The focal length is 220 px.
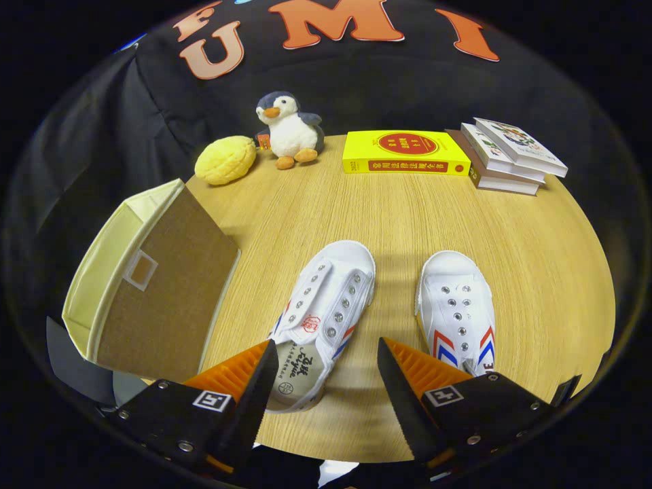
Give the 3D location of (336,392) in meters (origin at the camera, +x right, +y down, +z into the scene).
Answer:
(0.012, 0.181, 0.189)

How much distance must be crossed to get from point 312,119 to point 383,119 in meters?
0.291

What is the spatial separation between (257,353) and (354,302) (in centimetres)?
11.1

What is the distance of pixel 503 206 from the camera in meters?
0.306

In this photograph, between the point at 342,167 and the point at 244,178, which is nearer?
the point at 342,167

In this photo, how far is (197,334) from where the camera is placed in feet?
0.772

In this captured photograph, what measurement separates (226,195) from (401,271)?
17.21 inches

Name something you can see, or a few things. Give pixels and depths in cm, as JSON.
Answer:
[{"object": "yellow book", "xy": [405, 152], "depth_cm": 39.8}, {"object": "plush penguin", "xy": [289, 130], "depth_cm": 44.6}, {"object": "storage box", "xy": [153, 285], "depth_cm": 18.5}, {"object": "yellow bun-shaped toy", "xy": [225, 160], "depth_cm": 46.4}]

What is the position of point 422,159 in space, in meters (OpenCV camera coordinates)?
(0.186, -0.191, 0.376)

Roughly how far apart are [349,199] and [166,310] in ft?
1.119

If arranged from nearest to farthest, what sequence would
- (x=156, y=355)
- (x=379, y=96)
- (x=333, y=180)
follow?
1. (x=156, y=355)
2. (x=333, y=180)
3. (x=379, y=96)

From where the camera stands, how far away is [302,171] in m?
0.481

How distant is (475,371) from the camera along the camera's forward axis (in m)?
0.133

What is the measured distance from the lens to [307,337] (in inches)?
6.44

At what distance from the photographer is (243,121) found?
0.735 meters

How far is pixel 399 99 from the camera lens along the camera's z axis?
19.72 inches

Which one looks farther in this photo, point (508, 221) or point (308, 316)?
point (508, 221)

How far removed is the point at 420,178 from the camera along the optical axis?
1.275 ft
